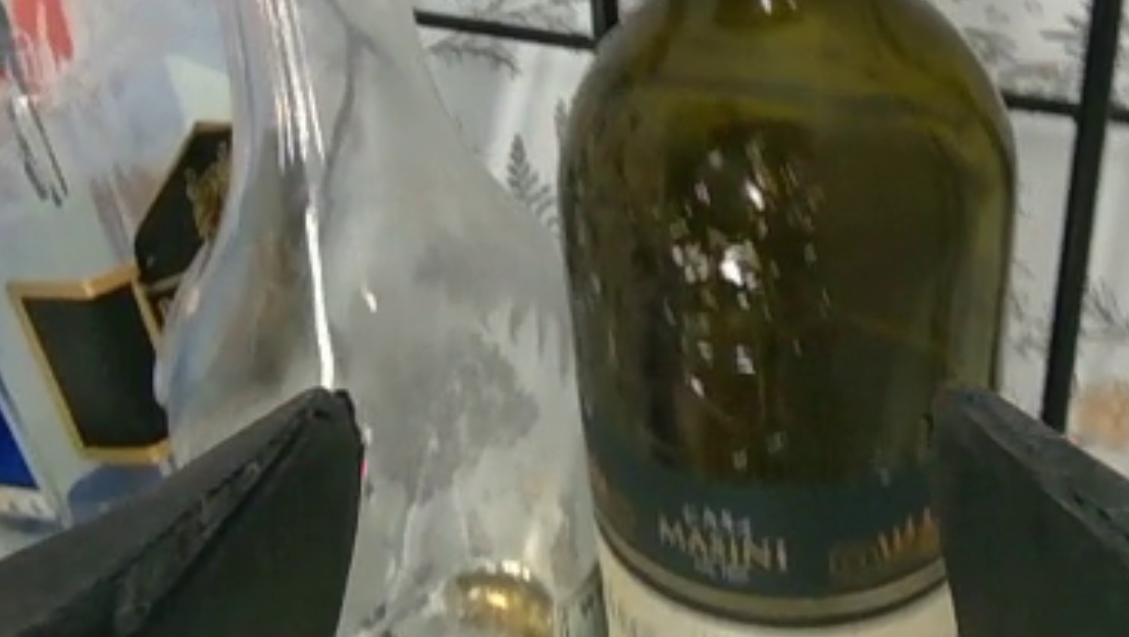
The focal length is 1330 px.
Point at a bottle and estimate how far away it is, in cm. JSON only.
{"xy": [784, 176], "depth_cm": 18.7}
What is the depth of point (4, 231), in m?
0.278
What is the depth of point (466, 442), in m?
0.249
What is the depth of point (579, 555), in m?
0.265
